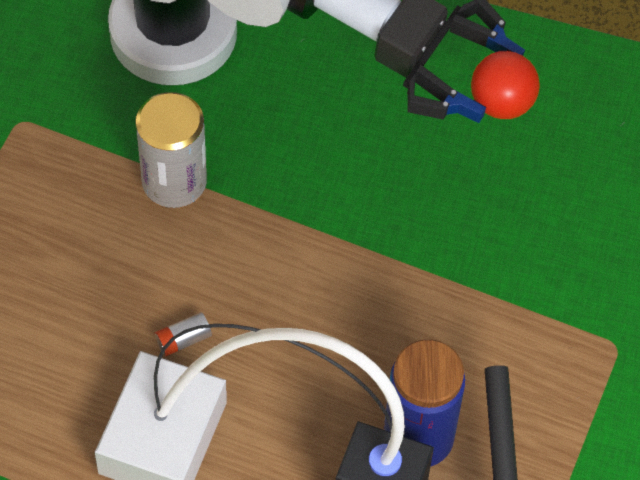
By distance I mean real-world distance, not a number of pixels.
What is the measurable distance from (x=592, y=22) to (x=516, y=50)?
1037 mm

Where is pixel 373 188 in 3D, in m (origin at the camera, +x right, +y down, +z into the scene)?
(0.055, -0.053, 2.202)

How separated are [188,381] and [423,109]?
0.347 meters

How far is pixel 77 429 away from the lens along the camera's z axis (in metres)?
2.065

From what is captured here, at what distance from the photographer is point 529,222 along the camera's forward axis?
2.187 meters

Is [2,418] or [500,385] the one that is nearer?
[500,385]

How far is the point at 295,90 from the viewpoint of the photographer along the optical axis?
88.84 inches

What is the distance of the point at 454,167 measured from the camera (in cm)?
221.6

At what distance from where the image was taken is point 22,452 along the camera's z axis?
205.3cm

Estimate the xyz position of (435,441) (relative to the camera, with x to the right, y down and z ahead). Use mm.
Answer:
(107, 187, 1996)

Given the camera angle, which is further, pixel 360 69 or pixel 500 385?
pixel 360 69

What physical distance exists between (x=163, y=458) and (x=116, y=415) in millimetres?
62

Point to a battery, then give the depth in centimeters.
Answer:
[185,339], 209.0 centimeters

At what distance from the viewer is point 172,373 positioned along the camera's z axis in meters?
2.034

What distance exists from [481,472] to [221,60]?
0.524m

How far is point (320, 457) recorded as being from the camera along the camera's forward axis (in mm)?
2057

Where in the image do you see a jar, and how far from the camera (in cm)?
[429, 394], 192.4 cm

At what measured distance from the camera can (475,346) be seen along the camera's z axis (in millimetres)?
2118
